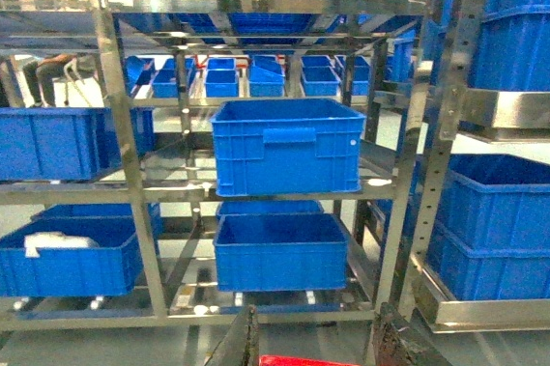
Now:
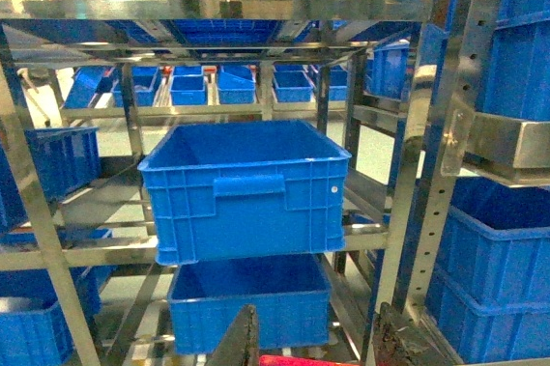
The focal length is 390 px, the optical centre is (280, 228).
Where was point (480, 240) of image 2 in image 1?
[472, 193]
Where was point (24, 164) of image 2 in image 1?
[123, 119]
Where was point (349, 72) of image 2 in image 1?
[371, 65]
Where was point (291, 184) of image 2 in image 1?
[320, 137]
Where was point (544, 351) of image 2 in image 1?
[527, 294]
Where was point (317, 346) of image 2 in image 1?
[336, 289]
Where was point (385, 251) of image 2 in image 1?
[393, 201]
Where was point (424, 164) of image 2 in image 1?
[427, 134]
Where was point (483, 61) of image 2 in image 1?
[473, 47]
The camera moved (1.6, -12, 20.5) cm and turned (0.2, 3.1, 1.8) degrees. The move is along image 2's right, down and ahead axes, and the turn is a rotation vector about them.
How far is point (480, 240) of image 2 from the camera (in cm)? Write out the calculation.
Match in image 1: (472, 193)
Lens distortion: small
Without the rotation = (472, 193) rotated by (-0.2, -3.1, -1.8) degrees = (445, 190)
Disparity in y = 190 - 240 = -50 px
Pixels from centre = 190 - 228 = -38 px
Depth = (focal length * move down - pixels from centre * move ahead) / disparity = (390 * (-12) - (-38) * 20.5) / (-50) = (-4680 - (-779)) / (-50) = -3901 / (-50) = 78.0 cm
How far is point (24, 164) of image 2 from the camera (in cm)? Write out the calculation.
Match in image 1: (123, 119)
Lens distortion: small
Without the rotation = (123, 119) rotated by (-0.2, -3.1, -1.8) degrees = (95, 123)
Disparity in x = 95 - 24 = 71 px
Pixels from centre = 95 - 280 = -185 px
Depth = (focal length * move right - pixels from centre * move ahead) / disparity = (390 * 1.6 - (-185) * 20.5) / 71 = (624 - (-3792.5)) / 71 = 4416.5 / 71 = 62.2 cm
